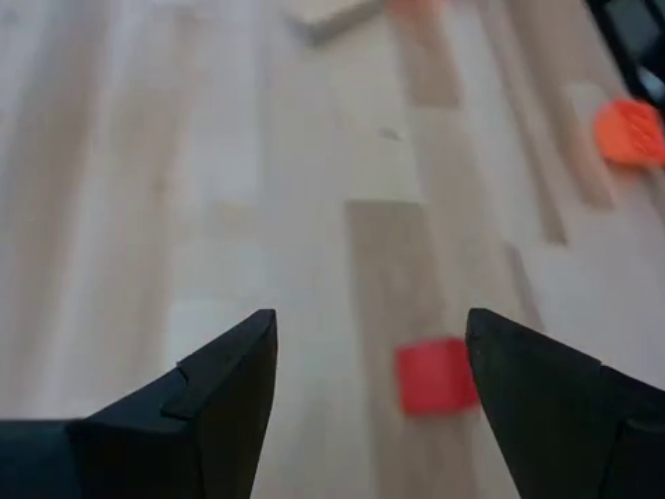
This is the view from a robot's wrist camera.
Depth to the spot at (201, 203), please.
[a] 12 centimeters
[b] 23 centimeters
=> b
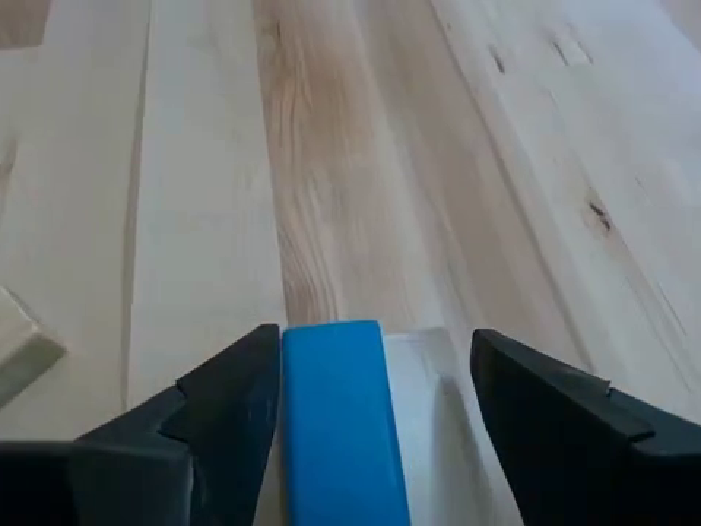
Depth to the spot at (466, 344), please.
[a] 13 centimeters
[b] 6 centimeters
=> a
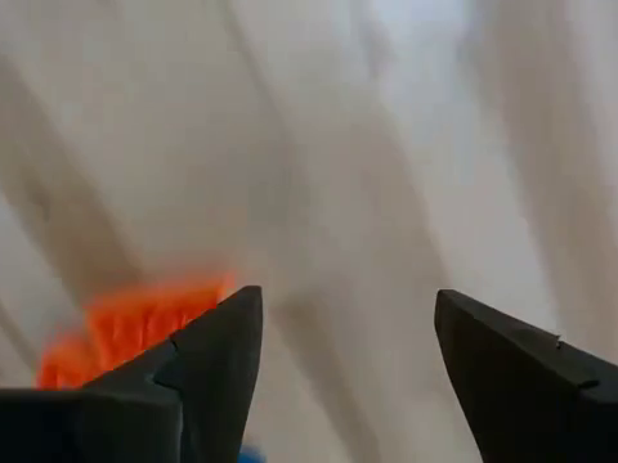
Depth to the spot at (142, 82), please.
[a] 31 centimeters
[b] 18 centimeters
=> b
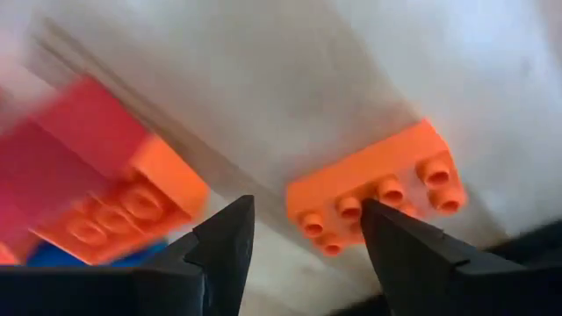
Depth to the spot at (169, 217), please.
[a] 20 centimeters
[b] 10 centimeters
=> b
